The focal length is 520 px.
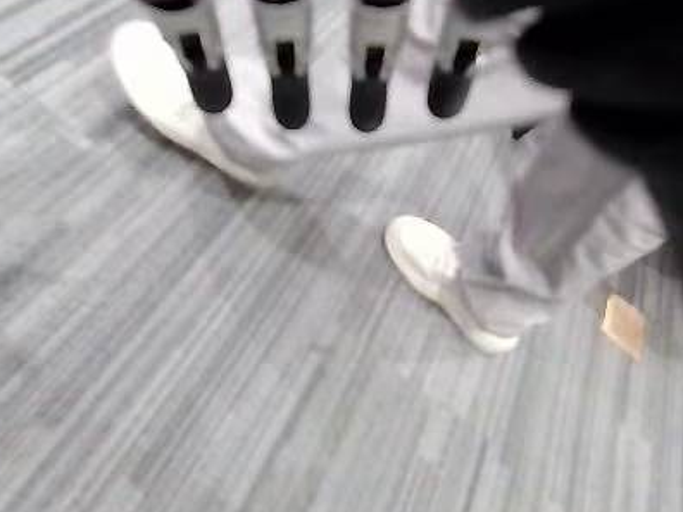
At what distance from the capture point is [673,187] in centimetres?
9.4

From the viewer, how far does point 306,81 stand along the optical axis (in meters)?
0.16

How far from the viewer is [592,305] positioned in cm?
87.2

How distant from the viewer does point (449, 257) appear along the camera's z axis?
27.52 inches

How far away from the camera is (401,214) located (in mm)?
755

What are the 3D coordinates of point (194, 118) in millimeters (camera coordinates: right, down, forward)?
(-161, -151, 566)

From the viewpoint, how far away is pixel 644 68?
0.07m

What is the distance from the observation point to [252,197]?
621mm

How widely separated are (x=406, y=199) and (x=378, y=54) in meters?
0.63

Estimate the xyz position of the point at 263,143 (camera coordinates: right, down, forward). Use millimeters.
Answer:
(-84, -121, 557)

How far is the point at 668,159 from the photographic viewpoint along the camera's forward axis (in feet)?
0.29

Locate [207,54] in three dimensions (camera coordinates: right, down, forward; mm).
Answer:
(-34, -52, 132)

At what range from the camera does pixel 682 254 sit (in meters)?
0.11
